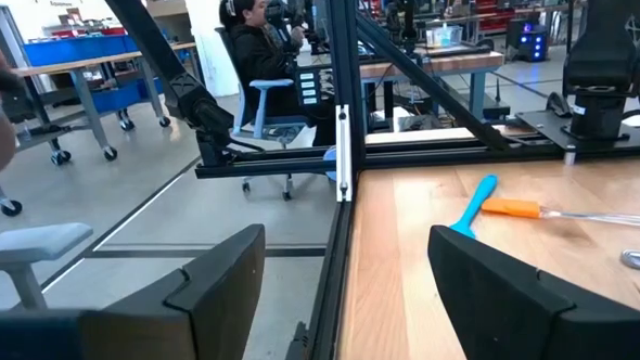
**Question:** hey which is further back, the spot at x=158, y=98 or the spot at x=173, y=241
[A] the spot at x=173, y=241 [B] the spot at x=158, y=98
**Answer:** [B]

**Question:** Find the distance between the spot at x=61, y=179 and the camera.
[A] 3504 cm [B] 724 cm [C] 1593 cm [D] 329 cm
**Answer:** [D]

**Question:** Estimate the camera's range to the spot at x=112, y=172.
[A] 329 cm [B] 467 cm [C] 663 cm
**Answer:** [A]

